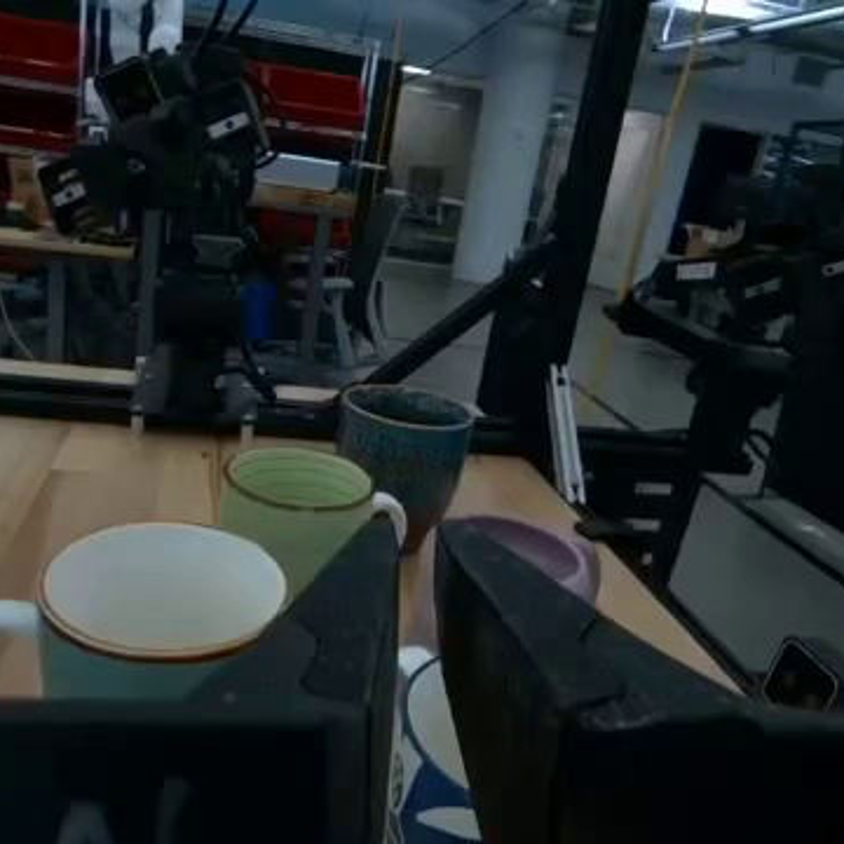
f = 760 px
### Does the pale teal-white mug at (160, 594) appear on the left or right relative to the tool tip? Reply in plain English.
With the gripper as reference, the pale teal-white mug at (160, 594) sits to the left.

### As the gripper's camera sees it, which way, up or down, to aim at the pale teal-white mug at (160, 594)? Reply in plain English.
Seen from the hand camera, aiming at the pale teal-white mug at (160, 594) calls for a shift down.

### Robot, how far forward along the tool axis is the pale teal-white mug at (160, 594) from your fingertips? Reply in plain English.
Along the gripper's pointing direction, the pale teal-white mug at (160, 594) lies ahead of the fingertips by 14.5 cm.

